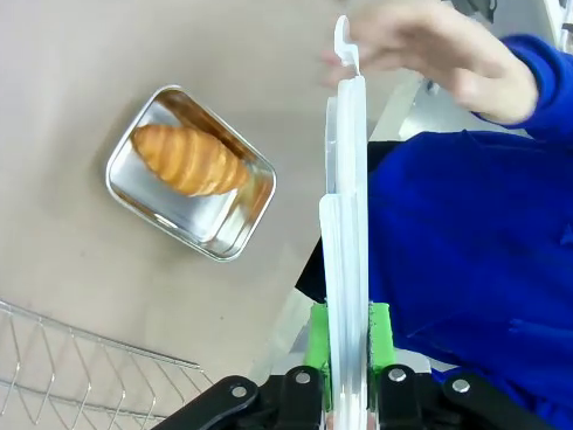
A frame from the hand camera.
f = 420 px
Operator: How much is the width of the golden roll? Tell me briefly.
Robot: Maybe 7.4 centimetres.
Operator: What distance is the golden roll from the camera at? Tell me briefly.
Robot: Maybe 42.2 centimetres.
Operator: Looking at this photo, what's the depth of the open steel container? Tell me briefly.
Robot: Roughly 48.6 centimetres.
